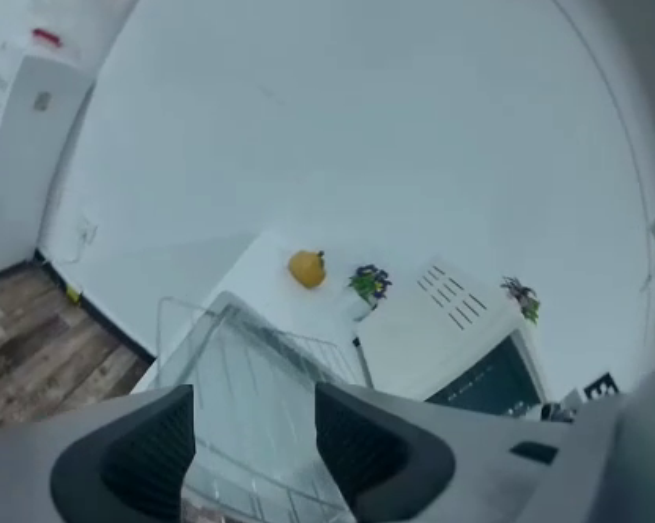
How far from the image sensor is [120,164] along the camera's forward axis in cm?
52.7

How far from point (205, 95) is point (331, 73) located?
0.341 meters

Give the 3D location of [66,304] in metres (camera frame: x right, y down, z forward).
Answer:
(-1.030, 0.173, 0.582)

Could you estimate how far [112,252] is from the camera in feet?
1.957

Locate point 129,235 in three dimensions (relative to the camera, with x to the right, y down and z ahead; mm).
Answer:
(-625, -93, 591)

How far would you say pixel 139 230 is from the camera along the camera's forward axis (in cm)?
59.2

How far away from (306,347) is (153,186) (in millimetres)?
628

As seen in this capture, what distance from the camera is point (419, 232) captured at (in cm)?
68.9

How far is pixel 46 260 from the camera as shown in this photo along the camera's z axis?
555 mm

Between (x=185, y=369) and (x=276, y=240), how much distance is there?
50.1cm

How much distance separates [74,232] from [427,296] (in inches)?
44.02

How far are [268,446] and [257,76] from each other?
757 millimetres

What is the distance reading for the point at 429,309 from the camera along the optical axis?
44.4cm

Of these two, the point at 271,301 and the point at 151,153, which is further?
the point at 151,153

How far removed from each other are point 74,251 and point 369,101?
3.657 ft

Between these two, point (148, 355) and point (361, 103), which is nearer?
point (361, 103)

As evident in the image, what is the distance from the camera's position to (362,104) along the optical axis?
1.887 feet

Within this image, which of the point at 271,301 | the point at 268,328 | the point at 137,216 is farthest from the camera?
the point at 137,216

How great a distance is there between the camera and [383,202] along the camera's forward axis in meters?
0.655

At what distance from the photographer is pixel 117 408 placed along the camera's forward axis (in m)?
0.046

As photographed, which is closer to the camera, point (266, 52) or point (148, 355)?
point (266, 52)

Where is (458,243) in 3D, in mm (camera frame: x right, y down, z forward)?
(396, -55, 713)

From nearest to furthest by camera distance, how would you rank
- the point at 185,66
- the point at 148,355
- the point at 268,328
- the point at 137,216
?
the point at 268,328, the point at 185,66, the point at 137,216, the point at 148,355
